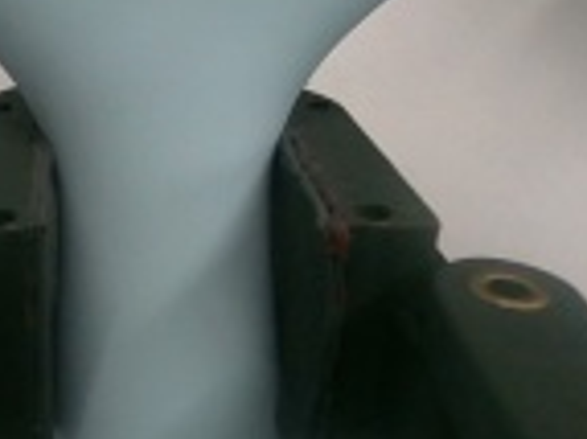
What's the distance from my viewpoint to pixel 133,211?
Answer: That's 9.0 cm.
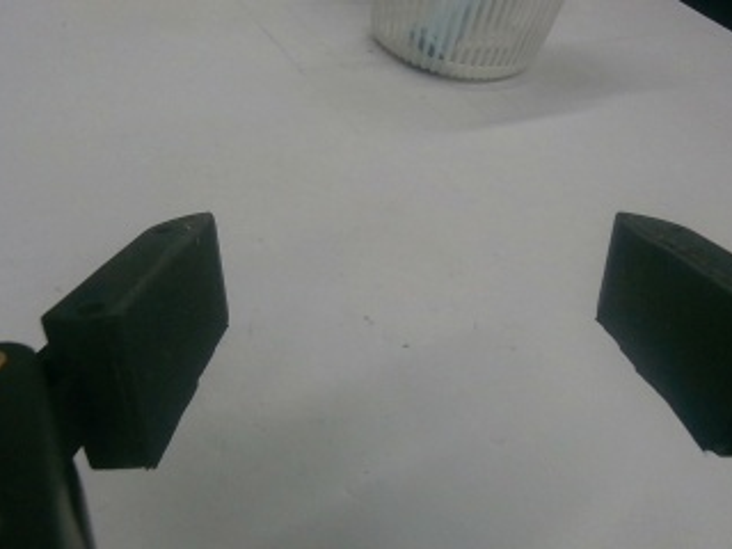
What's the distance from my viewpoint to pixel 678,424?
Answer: That's 18.1 cm.
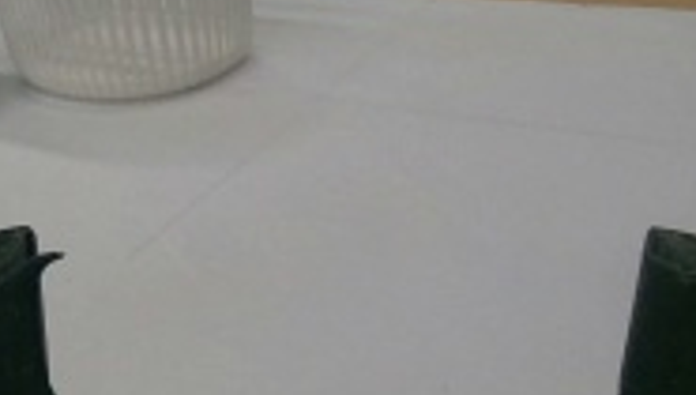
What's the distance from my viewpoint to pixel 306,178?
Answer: That's 30.2 cm.
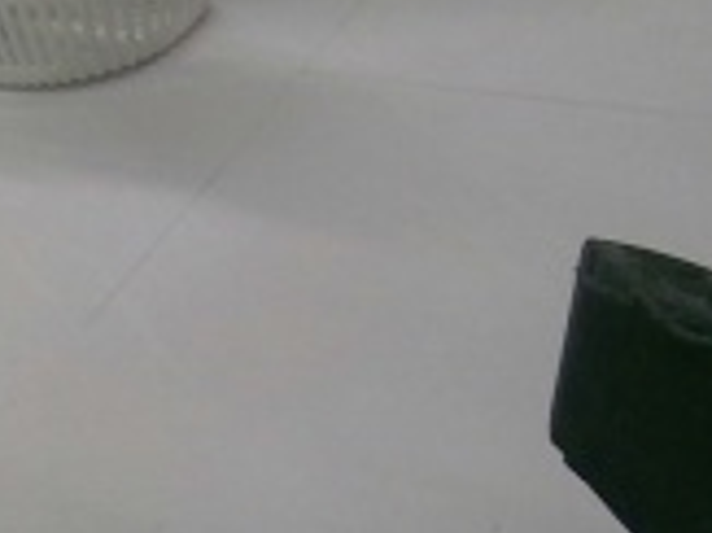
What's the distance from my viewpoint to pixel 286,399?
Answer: That's 22.3 cm.
